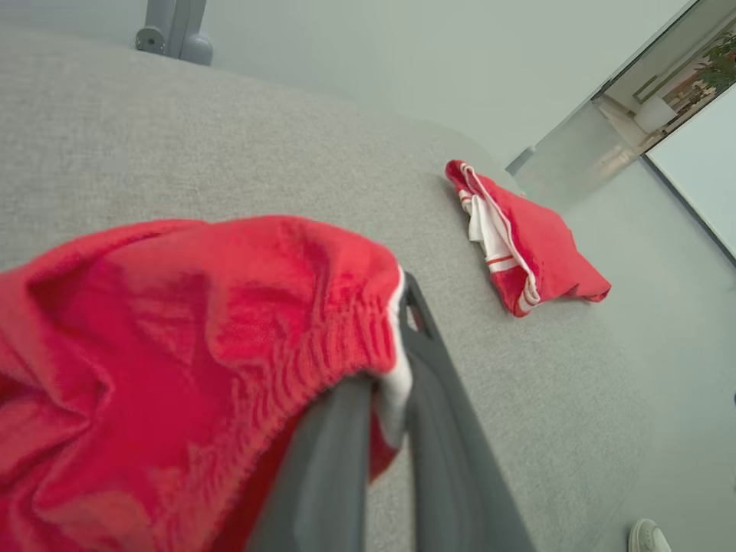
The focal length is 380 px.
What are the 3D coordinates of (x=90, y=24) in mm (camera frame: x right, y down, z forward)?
(-371, -336, 470)

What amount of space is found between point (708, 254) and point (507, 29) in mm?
3017

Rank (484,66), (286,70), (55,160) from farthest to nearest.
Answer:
(484,66)
(286,70)
(55,160)

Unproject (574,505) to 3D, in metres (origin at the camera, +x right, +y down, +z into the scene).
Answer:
(0.157, 0.175, 0.279)

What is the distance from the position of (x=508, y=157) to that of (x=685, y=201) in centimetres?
300.3

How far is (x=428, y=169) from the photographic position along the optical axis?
0.42 meters

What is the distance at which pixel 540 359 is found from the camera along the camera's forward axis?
334 mm

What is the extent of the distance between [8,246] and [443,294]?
0.27 m

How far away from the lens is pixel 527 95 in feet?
2.98

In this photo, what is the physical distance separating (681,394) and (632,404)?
4.531 feet

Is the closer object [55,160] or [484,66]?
[55,160]

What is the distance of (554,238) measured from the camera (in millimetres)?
409

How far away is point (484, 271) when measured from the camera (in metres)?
0.35

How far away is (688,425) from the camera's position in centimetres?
127.6

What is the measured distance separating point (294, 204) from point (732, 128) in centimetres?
398.5

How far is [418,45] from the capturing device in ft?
2.28

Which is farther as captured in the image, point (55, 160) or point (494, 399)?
point (494, 399)

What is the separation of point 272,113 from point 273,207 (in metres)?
0.12

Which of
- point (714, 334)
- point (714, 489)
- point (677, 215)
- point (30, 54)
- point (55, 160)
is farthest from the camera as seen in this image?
point (677, 215)

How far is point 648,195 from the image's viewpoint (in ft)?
9.09

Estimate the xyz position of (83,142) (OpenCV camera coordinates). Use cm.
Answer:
(-16.3, -7.6, 20.7)

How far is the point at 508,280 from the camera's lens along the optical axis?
1.121 feet
